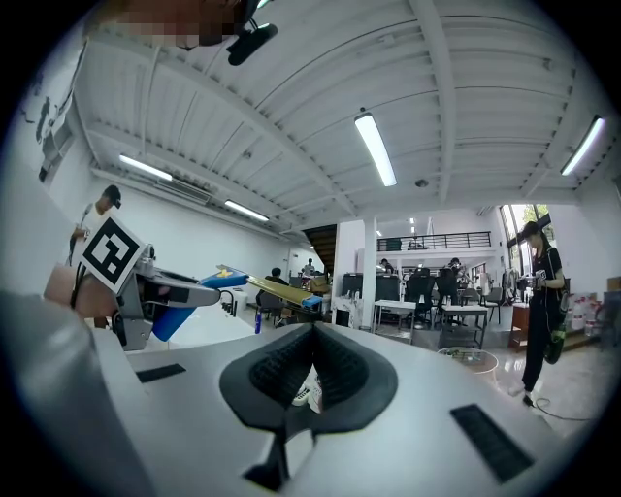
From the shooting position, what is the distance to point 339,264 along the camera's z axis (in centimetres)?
397.2

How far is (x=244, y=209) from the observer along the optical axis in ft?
11.007

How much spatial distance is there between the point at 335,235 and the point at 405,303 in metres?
2.921

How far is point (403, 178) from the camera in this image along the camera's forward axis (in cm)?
232.3

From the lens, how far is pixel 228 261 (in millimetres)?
4353

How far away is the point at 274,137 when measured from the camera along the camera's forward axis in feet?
5.423

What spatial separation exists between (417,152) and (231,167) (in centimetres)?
330.7

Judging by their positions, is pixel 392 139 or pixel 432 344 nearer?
pixel 392 139

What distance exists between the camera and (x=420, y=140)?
148.2 centimetres

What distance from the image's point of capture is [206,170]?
249.0 cm

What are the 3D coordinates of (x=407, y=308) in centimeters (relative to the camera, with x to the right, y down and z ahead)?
(168.4, 104.0, 225.4)

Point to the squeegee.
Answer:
(272, 286)

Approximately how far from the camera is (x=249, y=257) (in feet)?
16.123

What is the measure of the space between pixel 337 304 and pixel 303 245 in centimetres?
327.8

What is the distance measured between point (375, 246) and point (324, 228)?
2013 millimetres

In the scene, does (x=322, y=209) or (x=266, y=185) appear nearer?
(x=266, y=185)

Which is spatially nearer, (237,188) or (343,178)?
(343,178)

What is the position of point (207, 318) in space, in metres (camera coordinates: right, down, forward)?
(-1.178, 0.776, 1.355)
